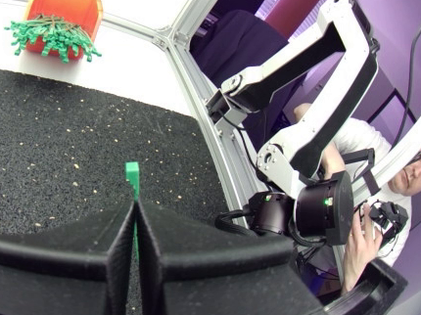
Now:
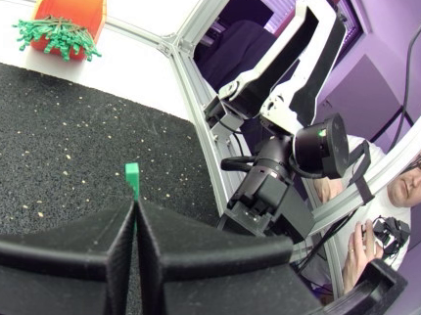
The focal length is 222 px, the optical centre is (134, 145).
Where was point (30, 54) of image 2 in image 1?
[25, 57]
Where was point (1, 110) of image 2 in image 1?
[0, 120]
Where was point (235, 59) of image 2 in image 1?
[230, 48]
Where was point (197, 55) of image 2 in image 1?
[192, 47]
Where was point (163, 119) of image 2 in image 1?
[166, 117]
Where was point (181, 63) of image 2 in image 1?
[178, 56]
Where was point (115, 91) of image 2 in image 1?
[116, 91]
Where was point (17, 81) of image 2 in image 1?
[13, 87]
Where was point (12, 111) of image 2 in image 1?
[11, 120]
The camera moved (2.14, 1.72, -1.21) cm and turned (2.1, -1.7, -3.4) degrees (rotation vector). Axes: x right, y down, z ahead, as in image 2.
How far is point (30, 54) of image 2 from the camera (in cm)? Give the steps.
Match in image 1: (25, 57)
Lens distortion: too large to triangulate
Depth ≈ 39.9 cm
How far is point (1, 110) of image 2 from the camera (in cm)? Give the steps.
Match in image 1: (0, 120)
Lens distortion: too large to triangulate
Depth ≈ 28.2 cm
